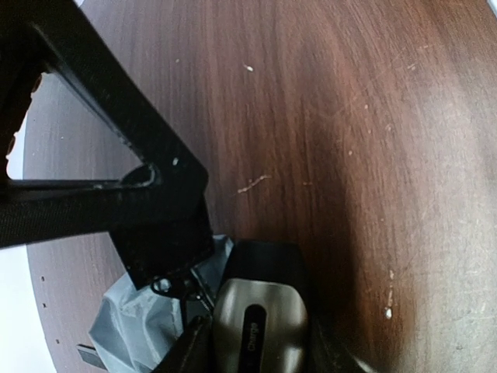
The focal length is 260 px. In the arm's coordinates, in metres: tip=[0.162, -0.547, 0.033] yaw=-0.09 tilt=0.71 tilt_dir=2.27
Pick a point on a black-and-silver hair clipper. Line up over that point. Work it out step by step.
Black-and-silver hair clipper: at (261, 315)
Going straight down, the gripper lands at: (258, 329)
Offset right in the picture ~ 0.010 m
Offset up in the picture ~ 0.014 m
Picture right, in the arm's axes = (cos(yaw), sin(yaw)) = (cos(-0.09), sin(-0.09)) = (0.996, -0.090)
Picture up, in the arm's axes = (-sin(yaw), cos(yaw)) = (0.090, 0.996)
Move = offset right * picture right + offset up * picture up = 0.010 * (0.996, -0.090) + 0.014 * (0.090, 0.996) = (0.011, 0.013) m
Target = tip + move = (0.162, -0.547) + (0.011, 0.013) = (0.173, -0.534) m
Length of the move = sqrt(0.011**2 + 0.013**2) = 0.017 m
Lined up before the move (within 0.02 m)? 0.017 < 0.02, so yes
